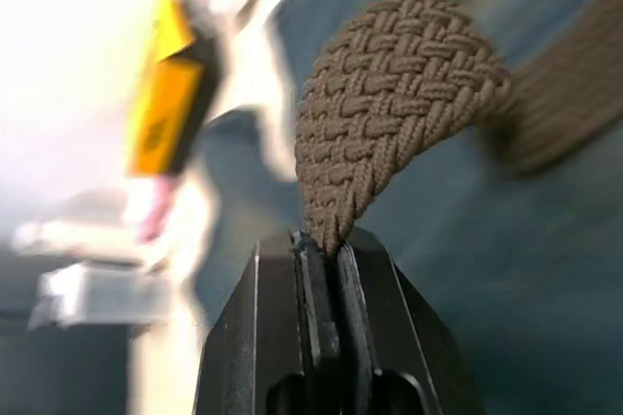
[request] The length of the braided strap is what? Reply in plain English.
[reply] A ruler laid along the braided strap would read about 45 mm.
